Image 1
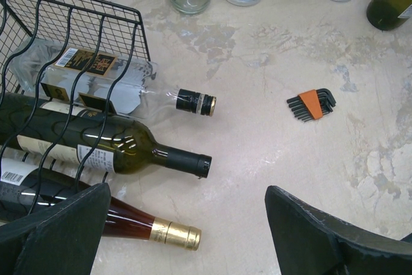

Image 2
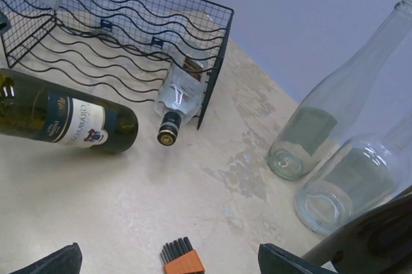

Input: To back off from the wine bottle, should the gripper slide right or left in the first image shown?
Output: right
